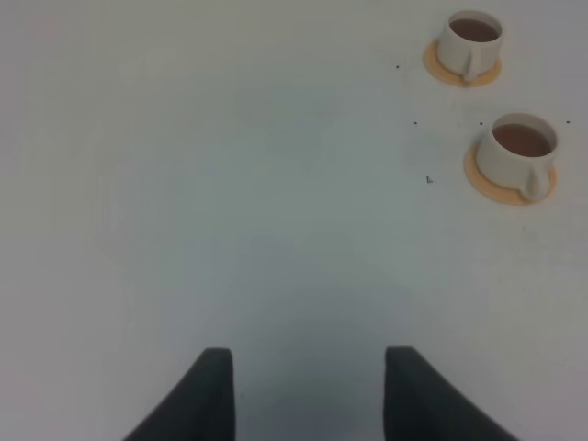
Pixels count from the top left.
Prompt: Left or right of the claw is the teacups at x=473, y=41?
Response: right

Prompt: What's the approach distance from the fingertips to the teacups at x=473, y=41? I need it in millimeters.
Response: 358

